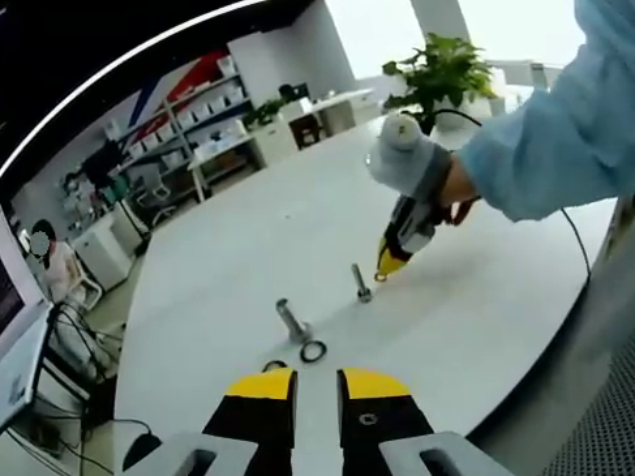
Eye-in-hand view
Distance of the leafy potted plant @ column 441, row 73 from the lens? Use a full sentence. As far as I can tell, the leafy potted plant @ column 441, row 73 is 0.74m from the camera.
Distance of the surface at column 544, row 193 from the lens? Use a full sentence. As far as I can tell, the surface at column 544, row 193 is 0.19m from the camera.
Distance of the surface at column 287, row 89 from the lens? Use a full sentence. As far as I can tell, the surface at column 287, row 89 is 3.79m from the camera.
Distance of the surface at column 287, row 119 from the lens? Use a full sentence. As far as I can tell, the surface at column 287, row 119 is 3.21m from the camera.
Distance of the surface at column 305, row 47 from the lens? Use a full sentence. As far as I can tell, the surface at column 305, row 47 is 4.73m from the camera.
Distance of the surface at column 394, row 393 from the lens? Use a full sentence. As far as I can tell, the surface at column 394, row 393 is 0.08m from the camera.
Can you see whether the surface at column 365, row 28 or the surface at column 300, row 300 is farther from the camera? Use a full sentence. Of the two, the surface at column 365, row 28 and the surface at column 300, row 300, the farther is the surface at column 365, row 28.
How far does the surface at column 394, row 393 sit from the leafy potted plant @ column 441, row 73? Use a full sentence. The segment joining the leafy potted plant @ column 441, row 73 and the surface at column 394, row 393 has a length of 0.97m.
